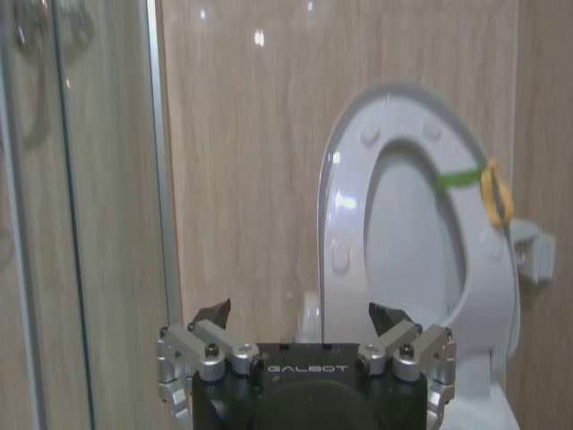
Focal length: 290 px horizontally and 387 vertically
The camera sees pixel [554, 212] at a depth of 0.825 metres.
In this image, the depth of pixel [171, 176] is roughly 0.880 metres.
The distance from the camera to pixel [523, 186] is 0.909 metres.
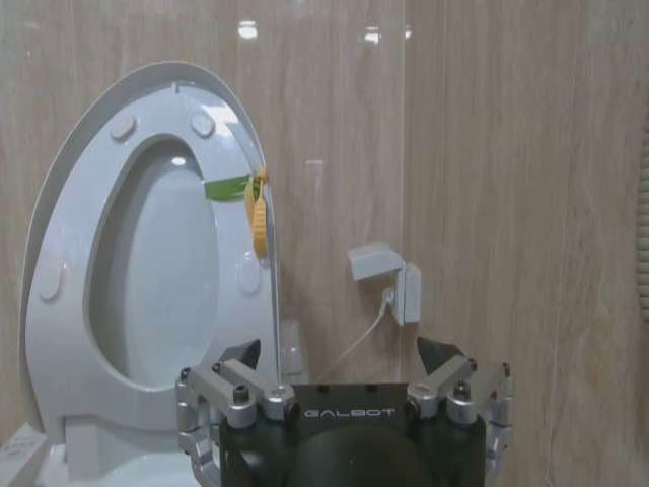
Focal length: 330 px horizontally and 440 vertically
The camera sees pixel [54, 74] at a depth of 0.790 metres.
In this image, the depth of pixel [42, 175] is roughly 0.794 metres.
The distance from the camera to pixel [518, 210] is 0.443 metres.
